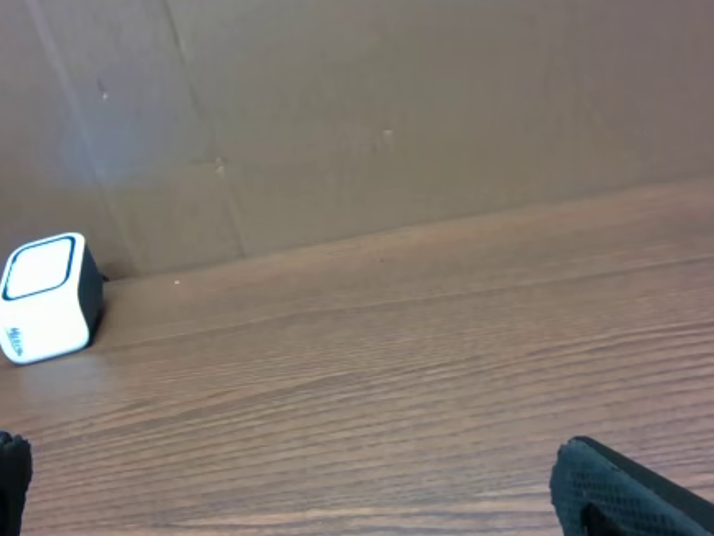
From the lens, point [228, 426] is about 38.1 centimetres away.
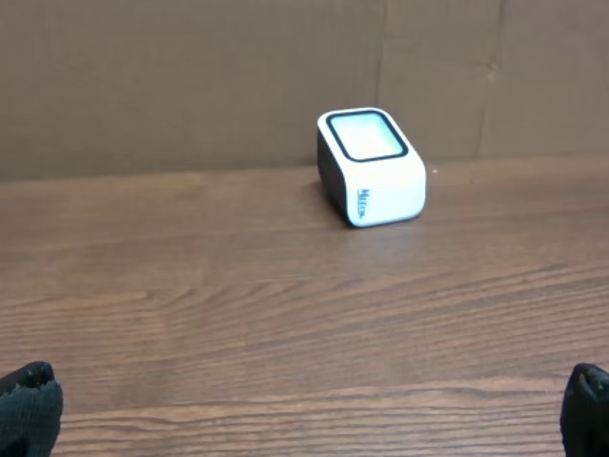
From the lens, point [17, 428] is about 8.1 centimetres away.
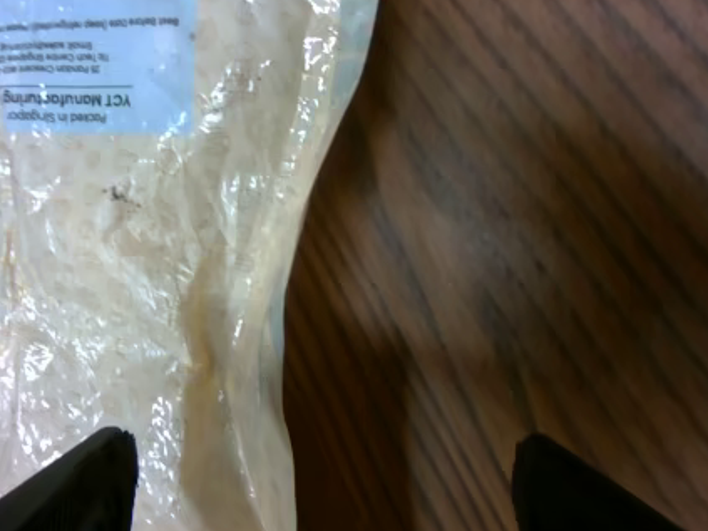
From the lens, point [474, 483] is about 13.5 centimetres away.
